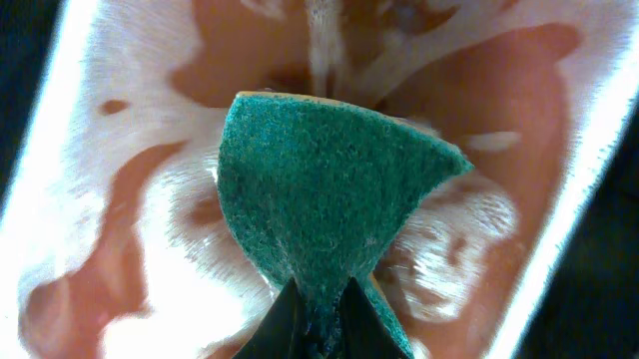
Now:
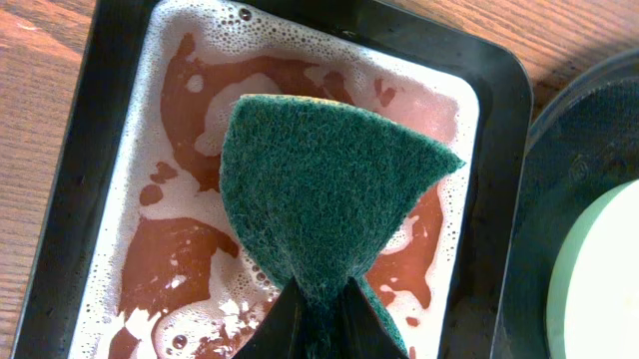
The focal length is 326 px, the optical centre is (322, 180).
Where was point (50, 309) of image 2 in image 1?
out of view
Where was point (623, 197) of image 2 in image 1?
out of view
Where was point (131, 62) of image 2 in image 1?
out of view
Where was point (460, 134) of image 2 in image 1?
[630, 53]
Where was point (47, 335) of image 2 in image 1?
out of view
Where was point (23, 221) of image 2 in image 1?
out of view
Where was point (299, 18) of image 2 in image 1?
out of view
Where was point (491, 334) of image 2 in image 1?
out of view
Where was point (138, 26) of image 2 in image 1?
out of view
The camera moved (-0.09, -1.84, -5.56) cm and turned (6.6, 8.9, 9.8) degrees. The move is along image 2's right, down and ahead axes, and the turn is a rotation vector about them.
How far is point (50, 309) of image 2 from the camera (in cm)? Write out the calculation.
Match in image 1: out of view, so can't triangulate
Estimated depth ≈ 11.6 cm
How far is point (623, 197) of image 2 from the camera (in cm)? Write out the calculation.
Match in image 1: out of view, so can't triangulate
Estimated depth ≈ 20.7 cm
